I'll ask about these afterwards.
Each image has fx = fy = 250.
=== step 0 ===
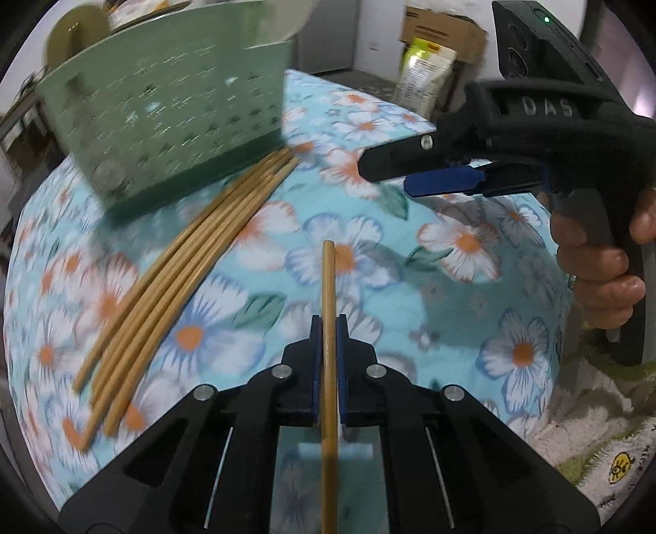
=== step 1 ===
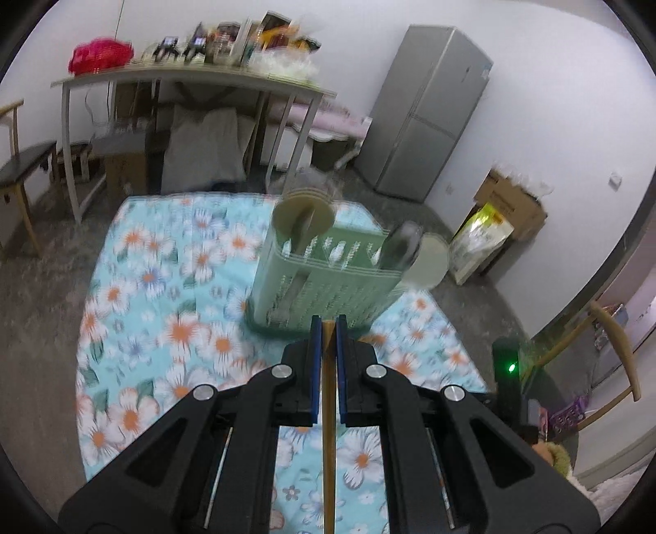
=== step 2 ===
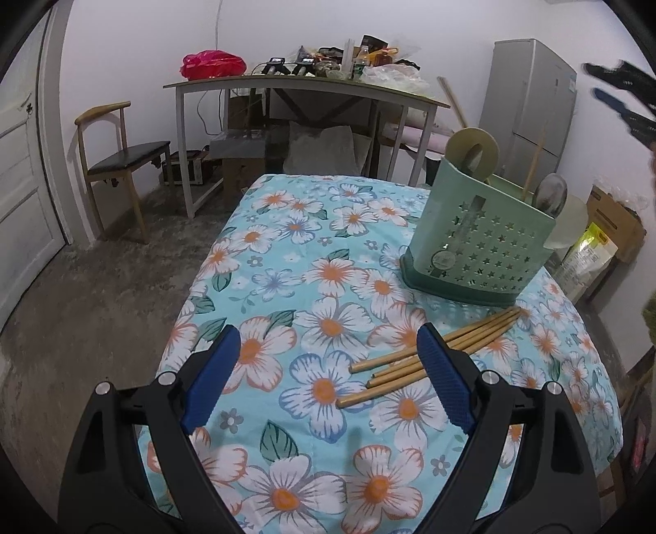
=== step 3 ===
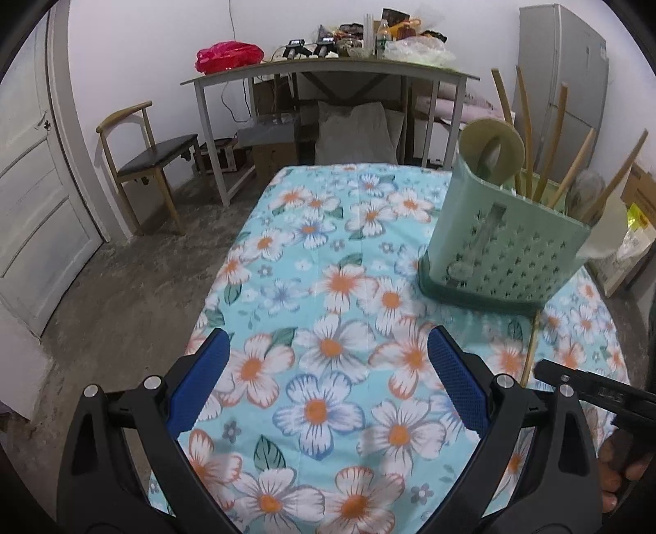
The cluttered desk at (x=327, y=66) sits 71.9 cm from the camera.
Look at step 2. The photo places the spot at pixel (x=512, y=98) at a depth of 126.5 cm.
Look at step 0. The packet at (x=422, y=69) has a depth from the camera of 103.9 cm.
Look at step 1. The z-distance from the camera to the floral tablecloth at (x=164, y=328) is 24.1 cm.
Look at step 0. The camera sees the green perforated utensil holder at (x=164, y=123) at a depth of 12.1 cm.
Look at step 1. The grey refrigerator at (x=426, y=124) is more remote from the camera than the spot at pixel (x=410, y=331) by 132.0 cm.
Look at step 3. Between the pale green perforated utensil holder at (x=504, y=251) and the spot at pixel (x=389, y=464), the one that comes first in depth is the spot at pixel (x=389, y=464).
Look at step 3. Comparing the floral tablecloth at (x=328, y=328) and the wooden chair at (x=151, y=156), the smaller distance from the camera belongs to the floral tablecloth.
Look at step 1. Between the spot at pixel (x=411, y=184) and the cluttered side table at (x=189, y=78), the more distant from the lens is the spot at pixel (x=411, y=184).
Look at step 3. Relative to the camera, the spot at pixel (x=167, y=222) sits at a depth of 121.3 cm.
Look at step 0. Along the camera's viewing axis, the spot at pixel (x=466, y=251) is 15.7 cm out.
